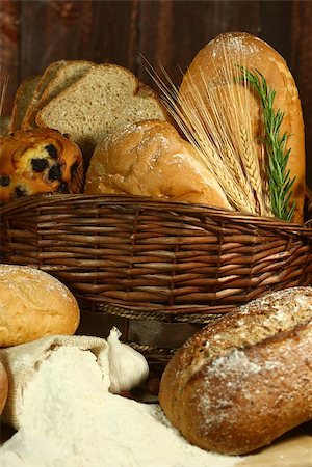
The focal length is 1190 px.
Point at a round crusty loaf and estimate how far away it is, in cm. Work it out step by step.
Location: (275, 80)
Opposite edges: (214, 38), (302, 219)
Span in the image = √((302 − 214)² + (219 − 38)²) = 201 px
True span ≈ 20.0 cm
Depth = focal length × true span / span in the image = 1190 × 20.0 / 201 = 118.4 cm
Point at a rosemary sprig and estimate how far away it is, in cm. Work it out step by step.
Location: (274, 147)
Opposite edges: (258, 71), (288, 220)
Span in the image = √((288 − 258)² + (220 − 71)²) = 152 px
True span ≈ 14.6 cm
Depth = focal length × true span / span in the image = 1190 × 14.6 / 152 = 114.3 cm
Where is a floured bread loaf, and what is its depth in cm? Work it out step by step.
Location: (152, 166)
Opposite edges: (94, 154), (219, 186)
Span in the image = √((219 − 94)² + (186 − 154)²) = 129 px
True span ≈ 11.9 cm
Depth = focal length × true span / span in the image = 1190 × 11.9 / 129 = 109.8 cm
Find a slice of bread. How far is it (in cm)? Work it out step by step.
Location: (101, 106)
Opposite edges: (36, 122), (154, 92)
Span in the image = √((154 − 36)² + (122 − 92)²) = 122 px
True span ≈ 12.5 cm
Depth = focal length × true span / span in the image = 1190 × 12.5 / 122 = 121.9 cm
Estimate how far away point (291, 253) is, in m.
1.11
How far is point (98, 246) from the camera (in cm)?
108.8
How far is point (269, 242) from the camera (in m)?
1.09
